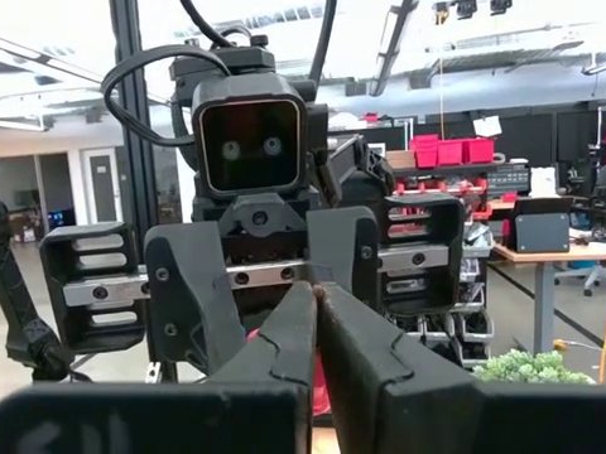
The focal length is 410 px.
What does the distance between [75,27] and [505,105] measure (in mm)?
4510

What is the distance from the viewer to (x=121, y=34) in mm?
590

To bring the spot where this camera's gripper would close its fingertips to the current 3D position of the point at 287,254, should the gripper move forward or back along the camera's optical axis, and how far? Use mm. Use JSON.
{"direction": "forward", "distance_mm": 76}

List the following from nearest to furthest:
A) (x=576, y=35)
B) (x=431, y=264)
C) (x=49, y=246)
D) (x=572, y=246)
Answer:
(x=49, y=246)
(x=431, y=264)
(x=572, y=246)
(x=576, y=35)

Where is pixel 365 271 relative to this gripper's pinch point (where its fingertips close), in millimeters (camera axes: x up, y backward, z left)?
(1, -58, -22)

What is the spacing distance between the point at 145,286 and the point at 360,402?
5.21 inches

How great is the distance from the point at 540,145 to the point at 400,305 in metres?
5.20

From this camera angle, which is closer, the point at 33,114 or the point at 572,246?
the point at 572,246

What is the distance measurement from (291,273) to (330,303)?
91mm

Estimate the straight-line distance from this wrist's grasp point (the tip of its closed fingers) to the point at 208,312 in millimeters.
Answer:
47

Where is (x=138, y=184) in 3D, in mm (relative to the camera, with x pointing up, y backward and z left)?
(67, -633, 264)

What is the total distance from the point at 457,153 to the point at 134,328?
2.19m

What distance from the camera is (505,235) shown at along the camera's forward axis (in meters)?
2.25

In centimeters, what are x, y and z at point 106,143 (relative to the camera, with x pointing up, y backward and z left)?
(101.8, -477.7, 238.7)

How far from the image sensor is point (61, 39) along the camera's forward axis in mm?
3639

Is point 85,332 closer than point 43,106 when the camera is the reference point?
Yes

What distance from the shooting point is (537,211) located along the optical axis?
2.07 metres

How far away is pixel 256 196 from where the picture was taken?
18.9 centimetres

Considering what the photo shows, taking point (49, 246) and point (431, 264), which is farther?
point (431, 264)

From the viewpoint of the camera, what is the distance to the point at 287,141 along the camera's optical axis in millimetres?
184

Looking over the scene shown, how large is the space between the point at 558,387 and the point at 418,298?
171 millimetres

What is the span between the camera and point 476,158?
7.070 feet

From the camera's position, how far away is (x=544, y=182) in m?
4.42

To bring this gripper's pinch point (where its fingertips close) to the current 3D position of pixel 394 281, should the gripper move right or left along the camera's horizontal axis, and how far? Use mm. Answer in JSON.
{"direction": "right", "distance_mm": 42}

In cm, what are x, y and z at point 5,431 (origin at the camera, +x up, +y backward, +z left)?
(-1.8, -3.4, 2.6)

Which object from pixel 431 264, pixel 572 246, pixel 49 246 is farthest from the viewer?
pixel 572 246

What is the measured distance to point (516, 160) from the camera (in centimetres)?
459.3
